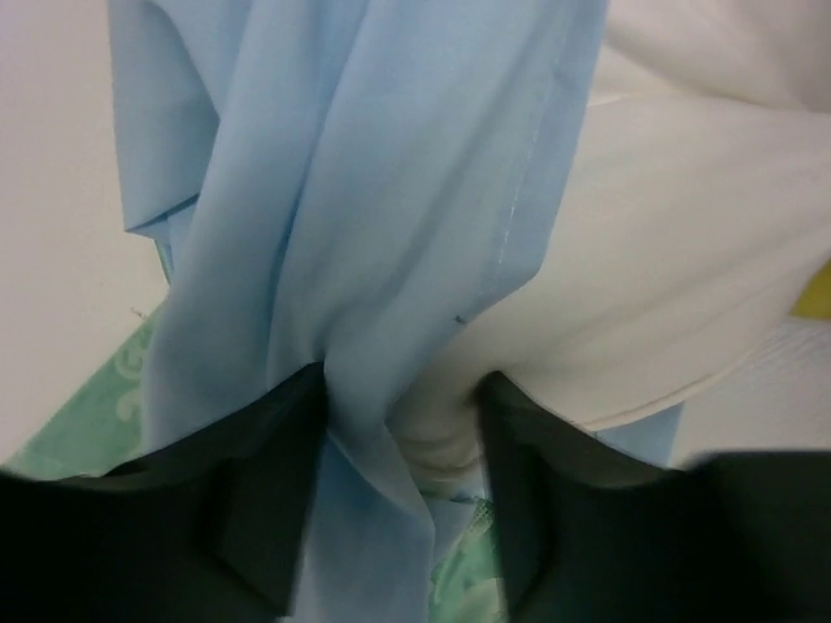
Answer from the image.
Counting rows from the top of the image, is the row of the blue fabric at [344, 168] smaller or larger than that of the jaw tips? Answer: The row number is smaller for the blue fabric at [344, 168].
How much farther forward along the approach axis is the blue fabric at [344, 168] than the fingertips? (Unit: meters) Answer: 0.019 m in the pointing direction.
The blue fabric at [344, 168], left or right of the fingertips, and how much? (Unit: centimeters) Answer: Should be 1.1 cm left.
